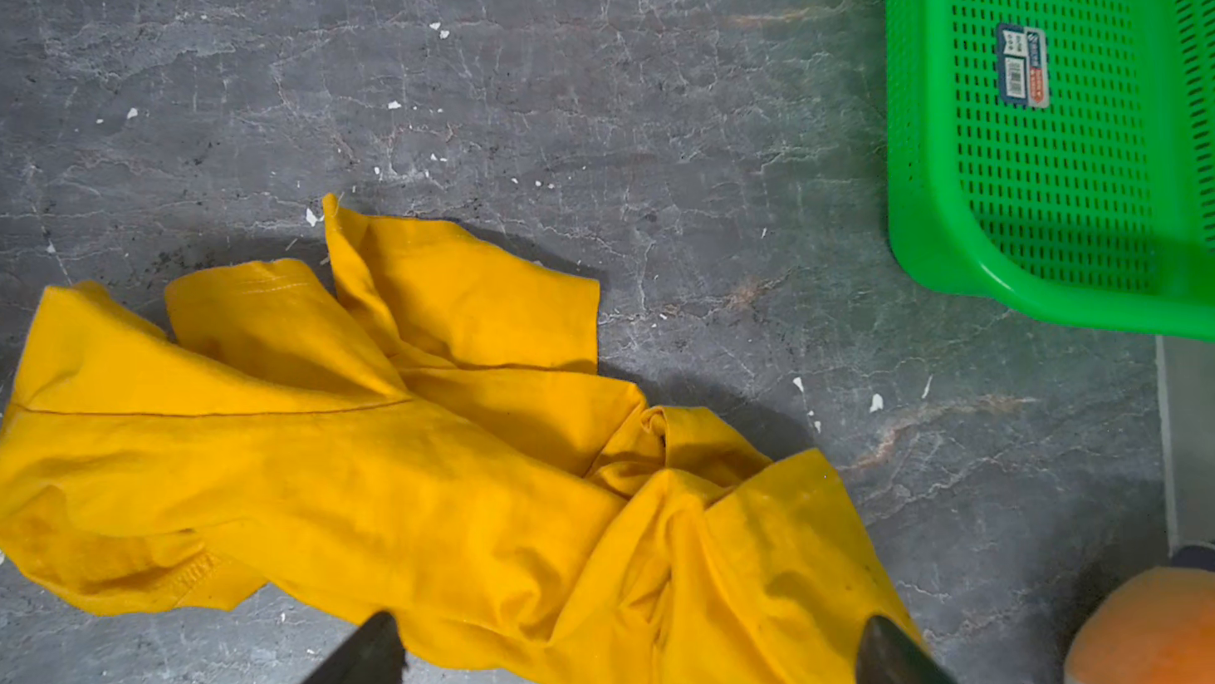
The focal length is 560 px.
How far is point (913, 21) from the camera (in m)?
0.271
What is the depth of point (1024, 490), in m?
0.326
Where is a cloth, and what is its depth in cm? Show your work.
Location: (389, 445)
Opposite edges: (18, 368), (862, 526)
Size in the image = √((862 - 18)² + (526 - 368)²) = 859 px
Real size ≈ 36.5 cm
Depth = focal length · real size / size in the image = 560 · 36.5 / 859 = 23.8 cm
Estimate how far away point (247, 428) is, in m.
0.235
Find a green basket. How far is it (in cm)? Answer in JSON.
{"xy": [1163, 144], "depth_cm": 37.8}
